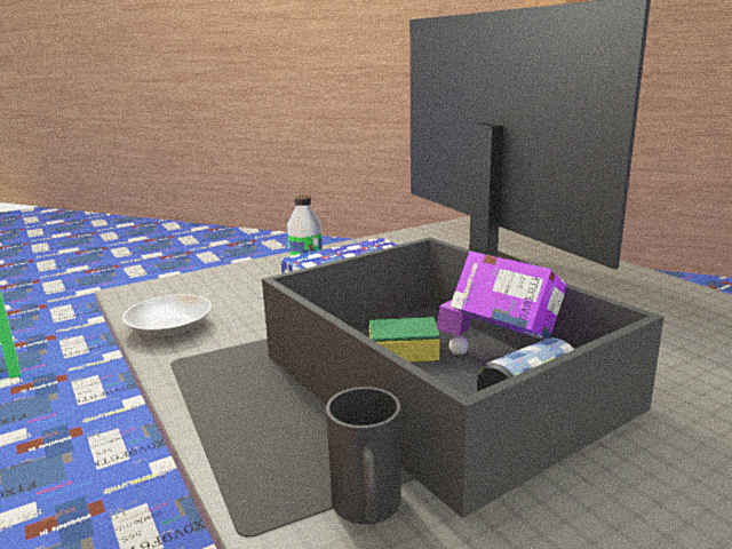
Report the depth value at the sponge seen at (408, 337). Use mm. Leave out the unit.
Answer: 834
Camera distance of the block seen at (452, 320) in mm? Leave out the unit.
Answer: 838
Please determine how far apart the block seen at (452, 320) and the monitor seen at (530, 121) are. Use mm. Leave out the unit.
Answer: 377
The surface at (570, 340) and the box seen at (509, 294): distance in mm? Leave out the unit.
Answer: 113
